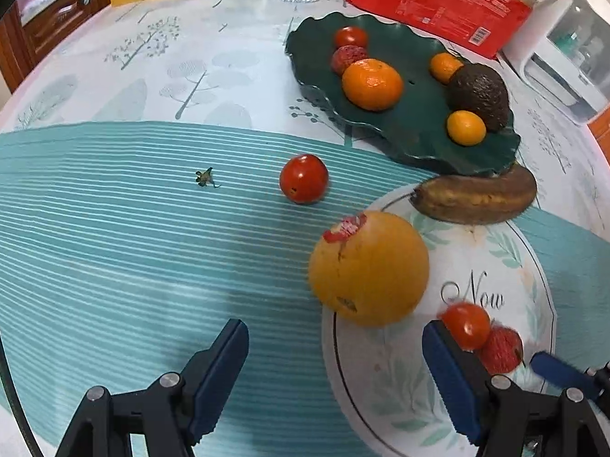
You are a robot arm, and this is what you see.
**Looking at the picture, would you say the cherry tomato at pixel (304, 177) is left or right of the green plate at pixel (414, 127)? Answer in JSON.**
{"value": "left"}

**Suppose the fingers open to 1.3 cm. Is the cherry tomato at pixel (304, 177) too wide to slip between them? Answer in JSON.**
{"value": true}

